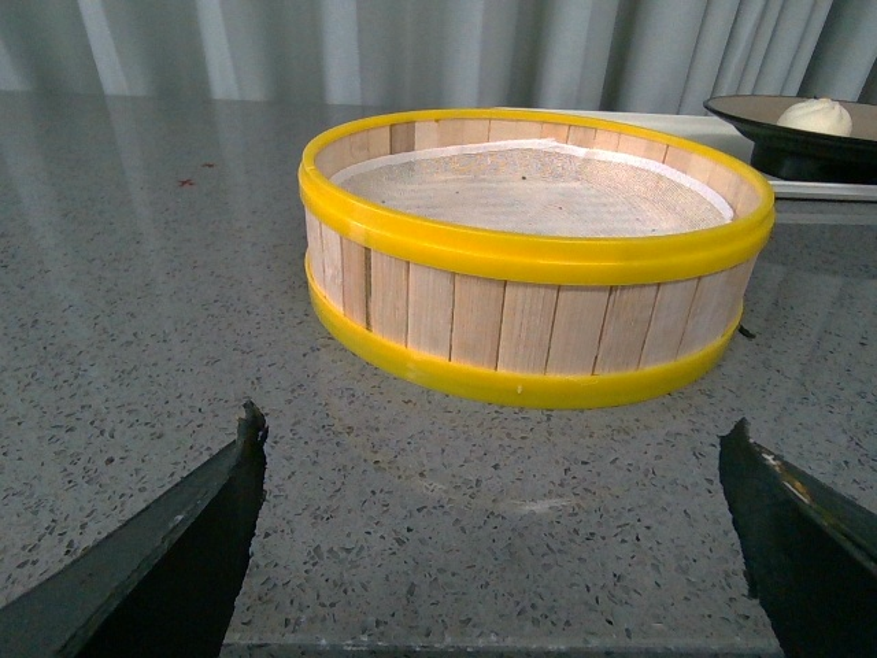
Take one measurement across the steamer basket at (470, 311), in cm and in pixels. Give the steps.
Real size ≈ 17.7 cm
Edges: (307, 234), (747, 283)
Size in the image = √((747 − 307)² + (283 − 234)²) = 443 px
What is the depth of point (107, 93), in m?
0.69
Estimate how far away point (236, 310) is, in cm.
25.4
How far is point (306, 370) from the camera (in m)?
0.22
